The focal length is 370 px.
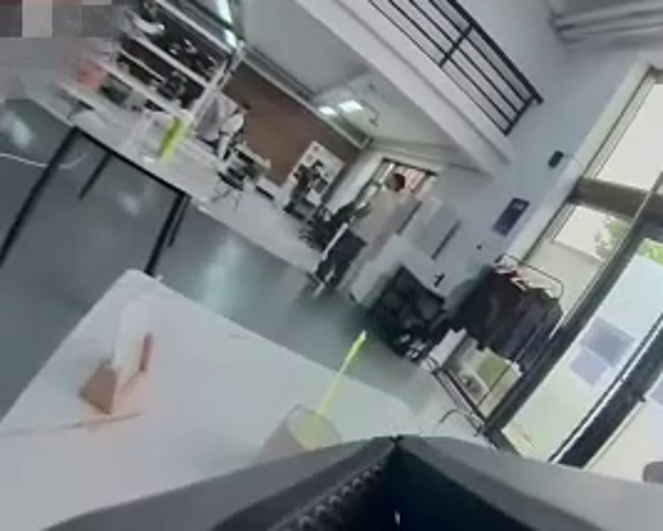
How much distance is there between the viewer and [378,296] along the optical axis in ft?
15.023

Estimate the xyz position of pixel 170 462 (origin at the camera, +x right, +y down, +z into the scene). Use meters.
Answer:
(-0.191, 0.227, 0.402)

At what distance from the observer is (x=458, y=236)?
4.474 m

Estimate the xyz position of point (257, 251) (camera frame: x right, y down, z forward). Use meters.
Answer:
(-0.857, -0.155, 4.330)

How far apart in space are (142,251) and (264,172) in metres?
4.278

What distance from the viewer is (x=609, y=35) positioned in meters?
3.497

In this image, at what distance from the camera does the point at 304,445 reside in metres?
0.427

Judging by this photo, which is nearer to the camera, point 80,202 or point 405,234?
point 80,202

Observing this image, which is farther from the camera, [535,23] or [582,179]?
[535,23]

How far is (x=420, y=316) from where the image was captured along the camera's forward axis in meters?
4.026

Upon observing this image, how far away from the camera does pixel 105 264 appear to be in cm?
209.5

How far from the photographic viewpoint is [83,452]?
1.118 feet

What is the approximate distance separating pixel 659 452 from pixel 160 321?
119.91 inches

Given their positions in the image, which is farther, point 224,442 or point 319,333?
point 319,333

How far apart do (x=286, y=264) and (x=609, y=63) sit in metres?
4.755

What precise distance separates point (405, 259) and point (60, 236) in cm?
359.2

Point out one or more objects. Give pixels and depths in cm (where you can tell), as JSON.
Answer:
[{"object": "cup", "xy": [306, 430], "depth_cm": 45.6}, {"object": "star stick", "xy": [346, 363]}, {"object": "table", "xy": [60, 440], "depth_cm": 33.4}]

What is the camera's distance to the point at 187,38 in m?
3.600
